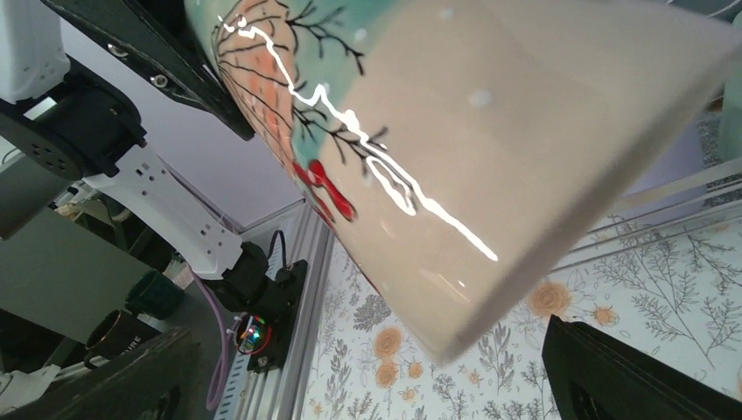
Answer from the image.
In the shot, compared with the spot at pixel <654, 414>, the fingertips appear higher.
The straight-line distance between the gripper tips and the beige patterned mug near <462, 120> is 63 mm.
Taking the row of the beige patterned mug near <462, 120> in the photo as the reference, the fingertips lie below it.
